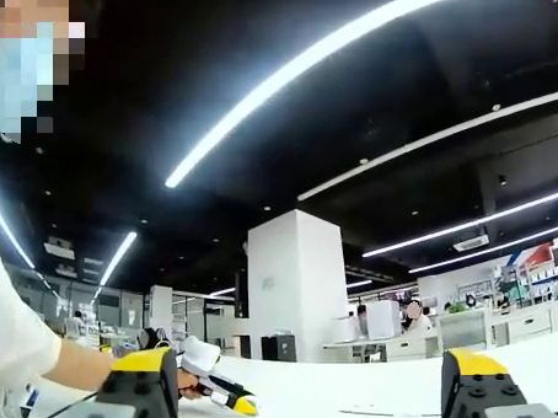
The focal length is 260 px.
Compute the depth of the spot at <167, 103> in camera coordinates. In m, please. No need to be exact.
The distance between the lens and the spot at <167, 103> is 2.2 m.

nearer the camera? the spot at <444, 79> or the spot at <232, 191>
Measured from the camera, the closer of the spot at <444, 79> and the spot at <232, 191> is the spot at <444, 79>.

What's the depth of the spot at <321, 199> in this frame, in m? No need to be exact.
From the viewpoint of this photo, the spot at <321, 199> is 3.6 m away.

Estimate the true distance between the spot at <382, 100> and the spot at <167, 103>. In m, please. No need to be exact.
The estimated distance from the spot at <167, 103> to the spot at <382, 100> is 2.1 m.

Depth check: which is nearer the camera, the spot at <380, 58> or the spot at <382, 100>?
When the spot at <380, 58> and the spot at <382, 100> are compared by distance to the camera, the closer is the spot at <380, 58>.

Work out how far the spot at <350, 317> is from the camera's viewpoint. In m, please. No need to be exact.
Judging by eye, the spot at <350, 317> is 2.5 m from the camera.

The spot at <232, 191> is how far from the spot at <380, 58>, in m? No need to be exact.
The estimated distance from the spot at <232, 191> to the spot at <380, 58> is 2.4 m.

